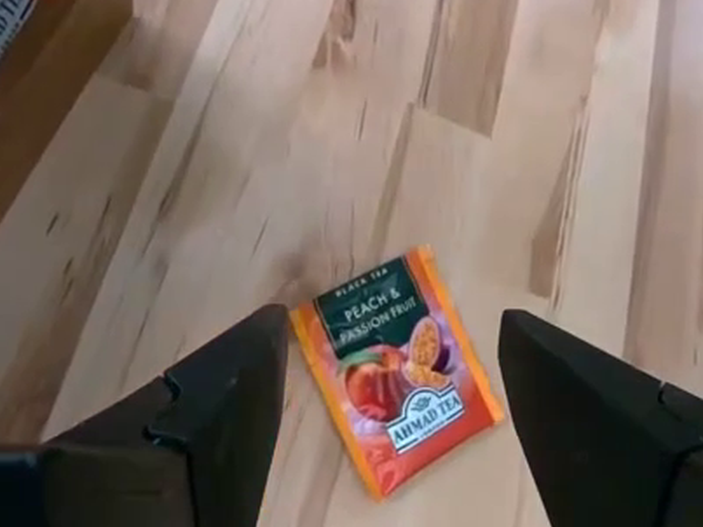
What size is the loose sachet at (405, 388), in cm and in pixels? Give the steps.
Real span ≈ 7.6 cm
Opposite edges: (354, 278), (438, 458)
Span in the image = sqrt((438 - 354)^2 + (458 - 278)^2) = 199 px
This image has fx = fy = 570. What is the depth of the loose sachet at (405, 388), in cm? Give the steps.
Distance = focal length * real span / span in the image = 570 * 7.6 / 199 = 21.8 cm
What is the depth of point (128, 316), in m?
0.19
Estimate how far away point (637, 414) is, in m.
0.07
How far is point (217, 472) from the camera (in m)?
0.06
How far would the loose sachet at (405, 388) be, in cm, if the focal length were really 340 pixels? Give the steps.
Distance = focal length * real span / span in the image = 340 * 7.6 / 199 = 13.0 cm
